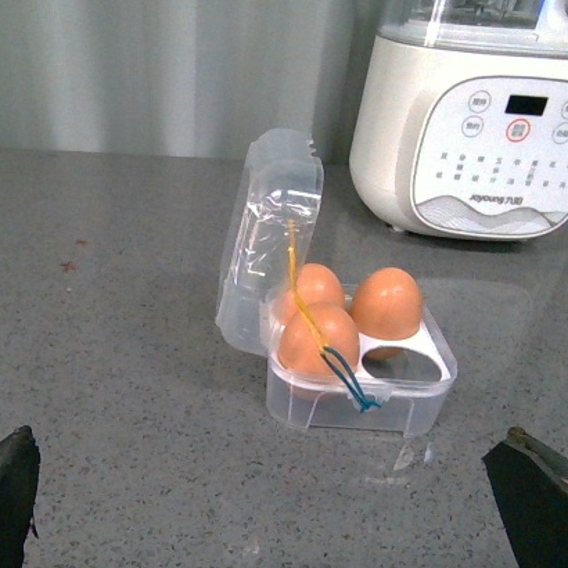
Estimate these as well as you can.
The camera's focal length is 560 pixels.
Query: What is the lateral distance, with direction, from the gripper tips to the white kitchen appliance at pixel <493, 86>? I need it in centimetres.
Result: 20.9 centimetres to the right to line up with the white kitchen appliance at pixel <493, 86>.
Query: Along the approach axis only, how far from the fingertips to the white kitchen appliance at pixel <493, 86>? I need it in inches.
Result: Something like 15.2 inches.
